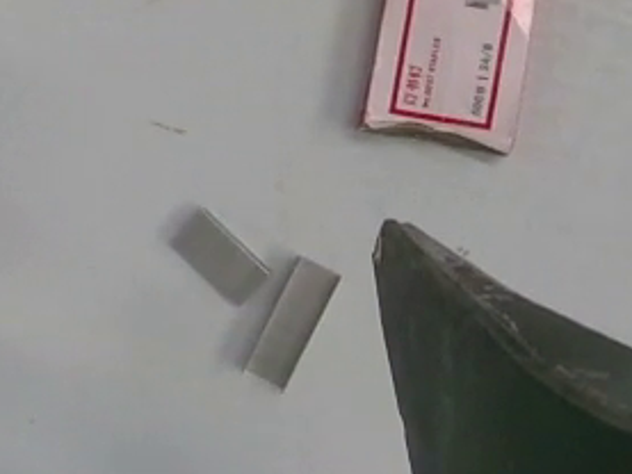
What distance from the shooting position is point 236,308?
252 mm

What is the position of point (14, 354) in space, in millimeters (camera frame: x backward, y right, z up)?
(-254, -87, -34)

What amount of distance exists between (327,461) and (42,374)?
8.3cm

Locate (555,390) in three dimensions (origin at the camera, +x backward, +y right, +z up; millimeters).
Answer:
(-87, 21, -14)

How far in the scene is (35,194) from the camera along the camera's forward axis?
253 mm

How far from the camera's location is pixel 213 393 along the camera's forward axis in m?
0.253

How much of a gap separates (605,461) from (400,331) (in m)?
0.059

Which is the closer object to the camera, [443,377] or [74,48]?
[443,377]

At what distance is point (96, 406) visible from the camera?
25.4 centimetres

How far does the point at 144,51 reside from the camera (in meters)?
0.251

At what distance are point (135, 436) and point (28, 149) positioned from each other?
0.288 feet

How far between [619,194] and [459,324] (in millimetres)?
152

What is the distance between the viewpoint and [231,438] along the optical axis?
25.3cm

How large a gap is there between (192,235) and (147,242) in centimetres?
1.3

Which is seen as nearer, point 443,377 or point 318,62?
point 443,377

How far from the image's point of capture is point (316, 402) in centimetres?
25.2

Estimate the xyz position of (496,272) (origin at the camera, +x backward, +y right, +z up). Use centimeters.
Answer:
(-25.0, 4.7, -0.9)

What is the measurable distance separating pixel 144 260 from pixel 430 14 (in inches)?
4.15

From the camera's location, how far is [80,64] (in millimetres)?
252

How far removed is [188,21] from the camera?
0.251 meters

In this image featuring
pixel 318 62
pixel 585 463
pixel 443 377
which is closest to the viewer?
pixel 585 463

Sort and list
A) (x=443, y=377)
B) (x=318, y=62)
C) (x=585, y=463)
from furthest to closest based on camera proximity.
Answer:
(x=318, y=62), (x=443, y=377), (x=585, y=463)
